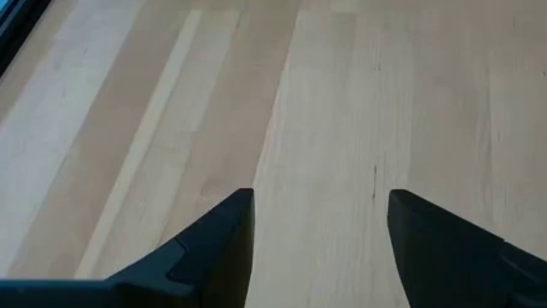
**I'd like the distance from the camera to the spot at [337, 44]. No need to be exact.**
300 millimetres

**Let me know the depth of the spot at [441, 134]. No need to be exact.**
254 millimetres

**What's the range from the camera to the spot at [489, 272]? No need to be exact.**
64 millimetres

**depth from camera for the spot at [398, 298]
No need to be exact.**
215 millimetres

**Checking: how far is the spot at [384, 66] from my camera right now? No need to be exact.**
285 millimetres

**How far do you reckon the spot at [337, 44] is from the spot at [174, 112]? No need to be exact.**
129 millimetres

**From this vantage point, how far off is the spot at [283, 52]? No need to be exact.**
304 millimetres

